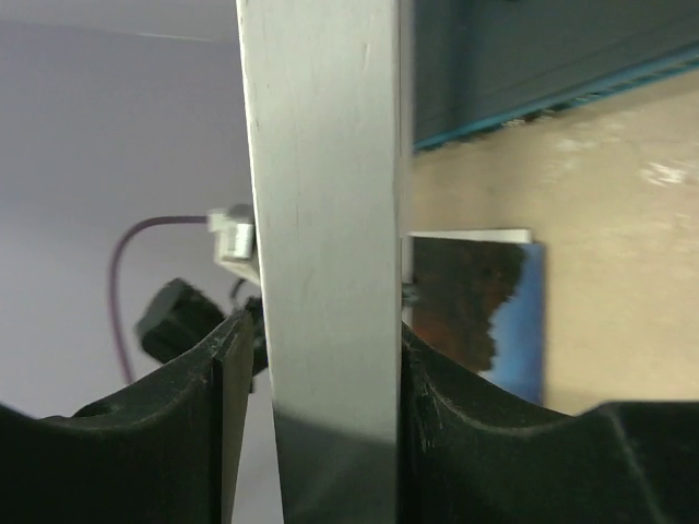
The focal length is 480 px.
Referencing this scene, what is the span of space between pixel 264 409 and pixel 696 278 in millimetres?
722

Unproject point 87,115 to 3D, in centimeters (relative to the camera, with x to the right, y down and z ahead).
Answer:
(-42.1, -23.6, 73.5)

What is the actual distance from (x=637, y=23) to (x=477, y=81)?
11.7 centimetres

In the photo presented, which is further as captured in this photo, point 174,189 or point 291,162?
point 174,189

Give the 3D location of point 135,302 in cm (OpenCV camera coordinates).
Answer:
(-35.3, 6.8, 75.9)

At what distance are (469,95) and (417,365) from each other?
333 mm

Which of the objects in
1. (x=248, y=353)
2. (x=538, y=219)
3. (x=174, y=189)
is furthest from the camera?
(x=174, y=189)

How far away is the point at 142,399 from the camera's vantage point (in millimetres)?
77

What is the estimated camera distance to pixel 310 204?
81mm

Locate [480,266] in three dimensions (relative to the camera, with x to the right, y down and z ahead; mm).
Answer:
(120, 5, 450)

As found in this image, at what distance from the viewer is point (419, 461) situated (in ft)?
0.268

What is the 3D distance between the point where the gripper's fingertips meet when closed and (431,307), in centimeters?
38.3

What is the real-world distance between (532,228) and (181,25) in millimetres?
674

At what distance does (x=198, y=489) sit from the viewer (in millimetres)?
75

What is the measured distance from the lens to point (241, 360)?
4.62 inches

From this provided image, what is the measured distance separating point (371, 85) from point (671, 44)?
263 millimetres

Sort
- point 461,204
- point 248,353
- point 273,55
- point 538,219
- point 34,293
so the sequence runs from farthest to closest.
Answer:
1. point 34,293
2. point 461,204
3. point 538,219
4. point 248,353
5. point 273,55

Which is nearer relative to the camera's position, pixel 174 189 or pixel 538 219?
pixel 538 219

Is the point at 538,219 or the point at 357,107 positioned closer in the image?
the point at 357,107

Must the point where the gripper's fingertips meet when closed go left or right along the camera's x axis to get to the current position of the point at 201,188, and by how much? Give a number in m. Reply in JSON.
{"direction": "left", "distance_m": 0.249}

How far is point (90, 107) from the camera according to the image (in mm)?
738

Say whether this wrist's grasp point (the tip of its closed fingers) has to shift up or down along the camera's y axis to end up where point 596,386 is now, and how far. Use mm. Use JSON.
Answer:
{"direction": "down", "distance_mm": 77}

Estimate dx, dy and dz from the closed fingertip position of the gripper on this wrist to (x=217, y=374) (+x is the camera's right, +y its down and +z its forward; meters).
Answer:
(-0.014, 0.005, -0.057)

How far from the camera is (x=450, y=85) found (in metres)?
0.398

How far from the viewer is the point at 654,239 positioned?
32.1 centimetres

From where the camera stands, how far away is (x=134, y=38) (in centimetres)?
77.7

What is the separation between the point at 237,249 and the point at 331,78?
32.7 cm
